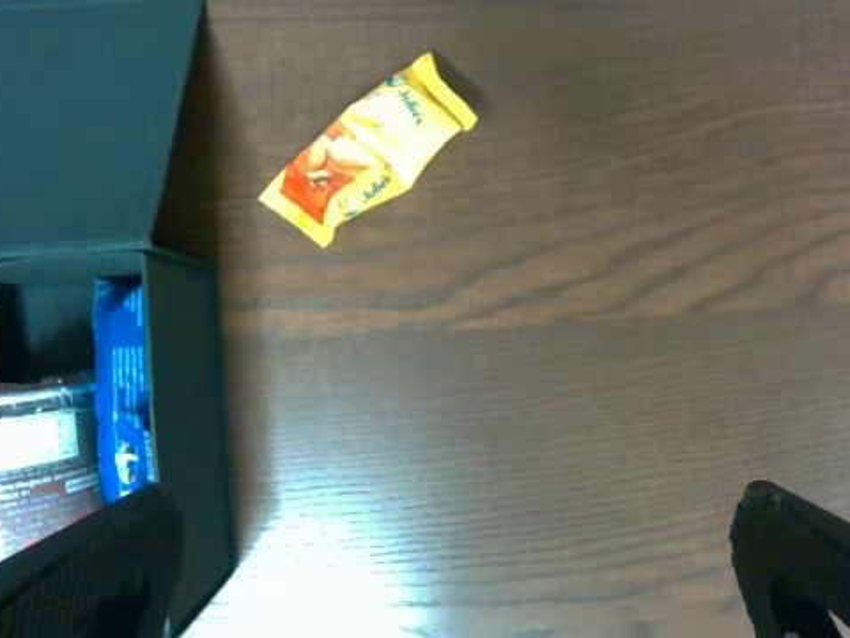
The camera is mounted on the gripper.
Operator: Am I, at my fingertips, closer than 0.1 m to the dark box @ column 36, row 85? Write 1 for yes and 0 for no.
Robot: 0
Operator: So how far away from us is the small yellow packet in this picture? Reply in plain English.
Robot: About 0.320 m.
Operator: Say whether the small yellow packet is left of the gripper. Write 1 for yes and 0 for no.
Robot: 1
